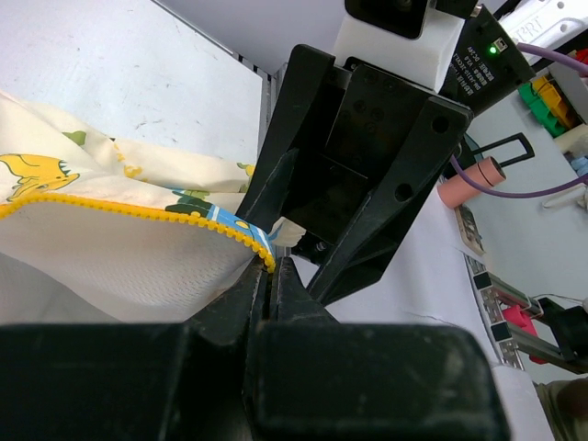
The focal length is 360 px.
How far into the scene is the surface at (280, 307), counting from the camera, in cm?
9.1 centimeters
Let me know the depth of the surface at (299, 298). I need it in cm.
9.8 centimeters
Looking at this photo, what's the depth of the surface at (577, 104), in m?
2.329 meters
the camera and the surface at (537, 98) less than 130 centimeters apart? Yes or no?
No
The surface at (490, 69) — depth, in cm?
21.9 centimeters
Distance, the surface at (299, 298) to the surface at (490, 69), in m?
0.206 meters
